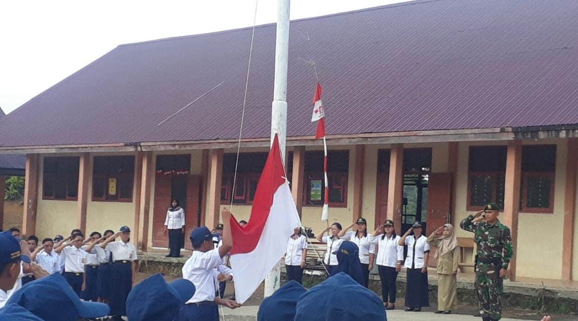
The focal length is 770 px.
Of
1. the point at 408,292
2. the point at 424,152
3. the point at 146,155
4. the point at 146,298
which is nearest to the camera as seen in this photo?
the point at 146,298

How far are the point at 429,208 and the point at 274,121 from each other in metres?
7.35

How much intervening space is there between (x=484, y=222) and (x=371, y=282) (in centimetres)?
579

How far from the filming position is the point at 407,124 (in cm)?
1503

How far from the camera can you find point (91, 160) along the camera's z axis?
22.9 m

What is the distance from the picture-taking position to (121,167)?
22562 millimetres

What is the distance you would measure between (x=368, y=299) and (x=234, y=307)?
189 inches

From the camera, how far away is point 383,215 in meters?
17.5

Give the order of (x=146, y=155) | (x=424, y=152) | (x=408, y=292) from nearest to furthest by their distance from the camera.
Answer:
(x=408, y=292)
(x=424, y=152)
(x=146, y=155)

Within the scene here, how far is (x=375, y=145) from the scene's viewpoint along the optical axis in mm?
17688

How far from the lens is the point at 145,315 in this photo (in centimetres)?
388

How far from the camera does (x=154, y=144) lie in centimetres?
1927

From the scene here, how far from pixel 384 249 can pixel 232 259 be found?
259 inches

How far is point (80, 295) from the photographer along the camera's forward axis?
1409 cm

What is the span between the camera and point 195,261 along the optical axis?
7.21 metres

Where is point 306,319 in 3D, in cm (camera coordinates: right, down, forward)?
(6, 55, 264)

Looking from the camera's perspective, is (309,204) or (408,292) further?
(309,204)

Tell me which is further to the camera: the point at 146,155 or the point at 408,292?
the point at 146,155

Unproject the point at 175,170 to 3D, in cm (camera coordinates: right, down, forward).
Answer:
(-320, 27, 2156)

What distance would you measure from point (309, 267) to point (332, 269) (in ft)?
7.01

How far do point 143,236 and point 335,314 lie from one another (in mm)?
18251

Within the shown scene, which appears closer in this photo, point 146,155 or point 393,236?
point 393,236

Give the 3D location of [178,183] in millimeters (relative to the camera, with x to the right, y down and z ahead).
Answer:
(-3127, 648, 21641)
